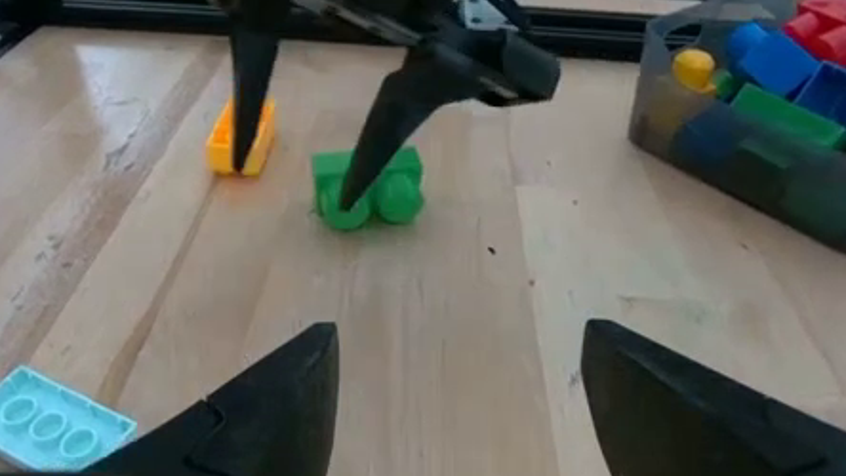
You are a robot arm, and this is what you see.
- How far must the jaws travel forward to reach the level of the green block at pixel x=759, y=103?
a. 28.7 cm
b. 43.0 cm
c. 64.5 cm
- a. 28.7 cm
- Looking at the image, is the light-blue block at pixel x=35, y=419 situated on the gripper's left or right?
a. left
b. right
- a. left
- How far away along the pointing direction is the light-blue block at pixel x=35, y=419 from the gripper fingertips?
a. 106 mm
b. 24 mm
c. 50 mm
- a. 106 mm
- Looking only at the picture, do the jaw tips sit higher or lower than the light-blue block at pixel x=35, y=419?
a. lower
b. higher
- b. higher
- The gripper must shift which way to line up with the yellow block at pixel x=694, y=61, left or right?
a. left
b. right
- b. right
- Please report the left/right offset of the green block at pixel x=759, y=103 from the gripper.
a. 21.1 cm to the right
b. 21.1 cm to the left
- a. 21.1 cm to the right
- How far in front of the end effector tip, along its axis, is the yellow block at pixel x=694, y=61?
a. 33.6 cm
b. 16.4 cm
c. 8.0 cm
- a. 33.6 cm
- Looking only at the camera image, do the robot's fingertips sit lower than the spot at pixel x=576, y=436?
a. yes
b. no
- b. no
